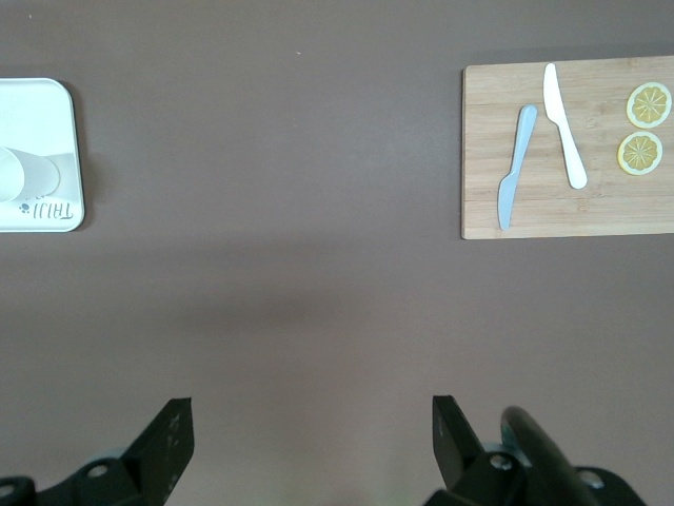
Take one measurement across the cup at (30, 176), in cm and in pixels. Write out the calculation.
Physical size ~ 6.4 cm
Opposite edges: (30, 154), (30, 198)
Size in the image = 198 - 154 = 44 px
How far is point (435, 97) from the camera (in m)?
0.571
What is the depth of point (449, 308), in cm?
61.9
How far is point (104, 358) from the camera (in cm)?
65.5
